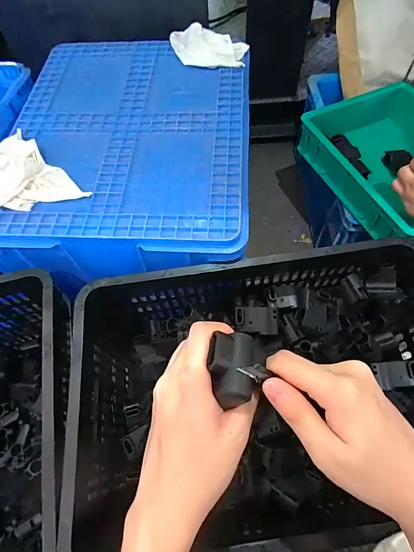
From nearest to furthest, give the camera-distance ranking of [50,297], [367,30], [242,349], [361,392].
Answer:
[361,392], [242,349], [50,297], [367,30]

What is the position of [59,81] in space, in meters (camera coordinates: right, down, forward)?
(-0.302, -0.400, 0.664)

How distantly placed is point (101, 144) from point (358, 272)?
20.22 inches

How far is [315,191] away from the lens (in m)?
0.917

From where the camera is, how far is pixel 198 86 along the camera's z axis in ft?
2.105

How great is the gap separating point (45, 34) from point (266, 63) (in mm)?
512

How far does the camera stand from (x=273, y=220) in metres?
0.908

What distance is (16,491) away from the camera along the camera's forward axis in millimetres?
588

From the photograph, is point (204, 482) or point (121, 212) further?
point (121, 212)

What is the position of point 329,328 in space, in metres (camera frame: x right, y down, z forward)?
(0.195, 0.084, 0.513)

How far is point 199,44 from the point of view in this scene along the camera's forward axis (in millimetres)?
675

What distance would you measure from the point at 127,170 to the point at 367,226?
0.449 meters

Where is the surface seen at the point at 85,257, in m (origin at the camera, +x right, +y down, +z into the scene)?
(-0.201, -0.030, 0.532)

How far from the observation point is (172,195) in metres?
0.530

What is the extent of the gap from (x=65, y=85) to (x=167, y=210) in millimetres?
393

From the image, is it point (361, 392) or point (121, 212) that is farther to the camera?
point (121, 212)

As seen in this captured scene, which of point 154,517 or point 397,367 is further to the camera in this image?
point 397,367

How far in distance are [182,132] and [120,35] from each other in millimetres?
344

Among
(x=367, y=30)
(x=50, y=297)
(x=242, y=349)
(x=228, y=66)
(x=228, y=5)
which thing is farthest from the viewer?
(x=228, y=5)

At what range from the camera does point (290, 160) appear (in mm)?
963

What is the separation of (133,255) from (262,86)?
1.838 ft

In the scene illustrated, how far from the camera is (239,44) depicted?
26.39 inches

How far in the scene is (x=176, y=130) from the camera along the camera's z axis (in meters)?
0.595
